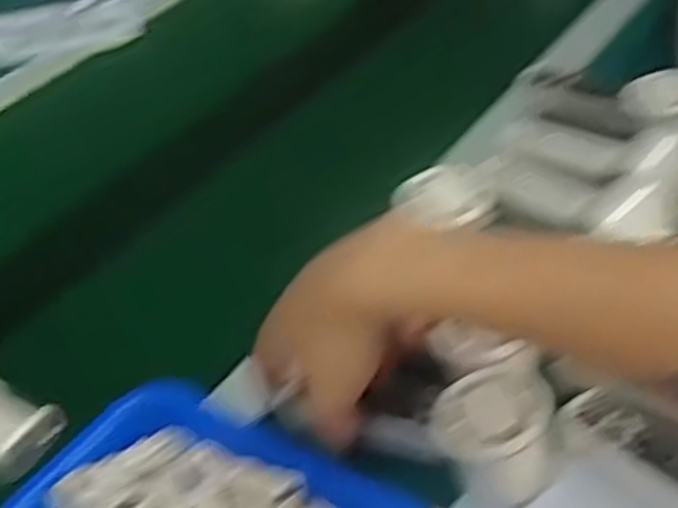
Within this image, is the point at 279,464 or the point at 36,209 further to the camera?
the point at 36,209

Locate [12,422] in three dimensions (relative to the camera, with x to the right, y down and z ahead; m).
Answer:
(-0.181, 0.099, 0.543)

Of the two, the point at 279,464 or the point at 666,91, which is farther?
the point at 666,91

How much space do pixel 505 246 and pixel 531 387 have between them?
0.339 ft

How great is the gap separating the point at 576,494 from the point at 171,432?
0.766 feet

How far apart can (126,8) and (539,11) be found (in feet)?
3.06

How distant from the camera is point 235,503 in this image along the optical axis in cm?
47.2

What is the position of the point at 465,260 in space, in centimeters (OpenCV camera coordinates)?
(5.7, 0.3, 36.9)

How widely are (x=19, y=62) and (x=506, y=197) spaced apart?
1.799 ft

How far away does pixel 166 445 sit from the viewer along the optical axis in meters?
0.51

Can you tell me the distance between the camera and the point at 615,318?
32.8 cm

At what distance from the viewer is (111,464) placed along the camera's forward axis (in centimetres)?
49.9

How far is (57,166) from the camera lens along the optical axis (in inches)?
32.33

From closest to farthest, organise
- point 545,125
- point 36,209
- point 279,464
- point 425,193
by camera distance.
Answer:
1. point 279,464
2. point 425,193
3. point 545,125
4. point 36,209

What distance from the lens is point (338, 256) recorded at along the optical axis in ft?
1.32

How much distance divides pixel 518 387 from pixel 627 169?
209mm

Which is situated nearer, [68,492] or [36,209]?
[68,492]

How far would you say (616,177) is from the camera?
1.836 ft

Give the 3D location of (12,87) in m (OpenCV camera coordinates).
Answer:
(-0.290, -0.153, 0.895)

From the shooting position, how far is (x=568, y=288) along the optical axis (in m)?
0.34

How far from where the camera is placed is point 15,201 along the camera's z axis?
2.646 feet

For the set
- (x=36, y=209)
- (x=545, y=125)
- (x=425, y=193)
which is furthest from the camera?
(x=36, y=209)

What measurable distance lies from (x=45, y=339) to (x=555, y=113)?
440 mm
